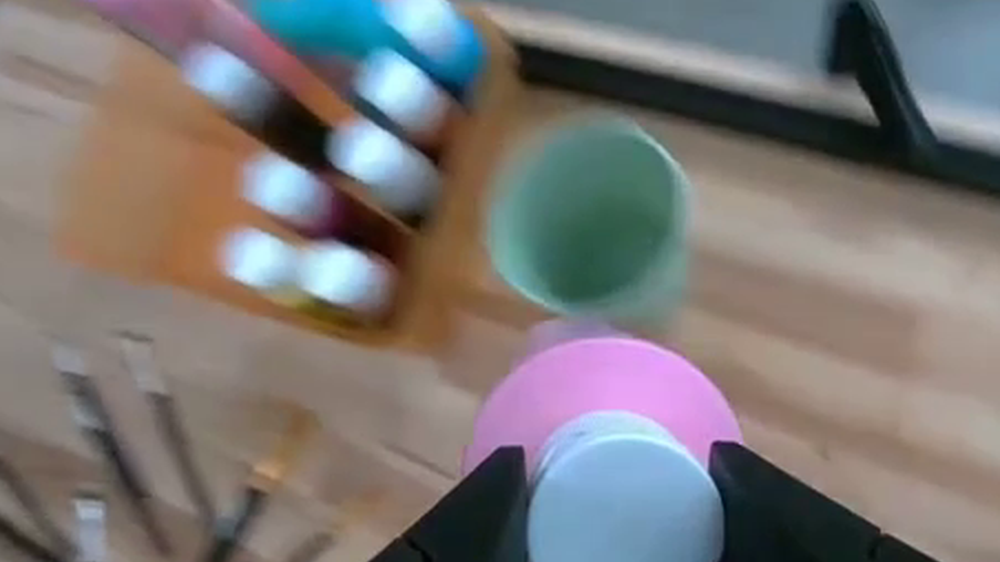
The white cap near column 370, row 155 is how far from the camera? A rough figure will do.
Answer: 33 centimetres
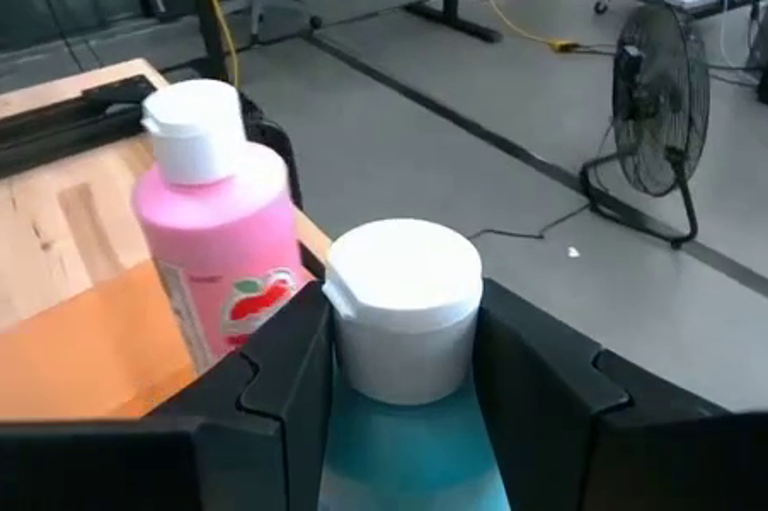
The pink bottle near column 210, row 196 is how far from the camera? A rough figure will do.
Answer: 16 centimetres
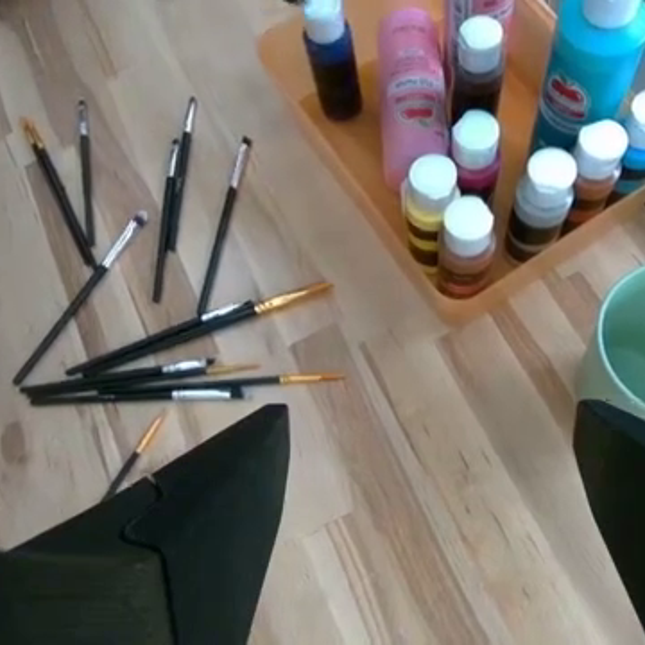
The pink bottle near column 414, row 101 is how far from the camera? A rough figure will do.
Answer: 40 centimetres
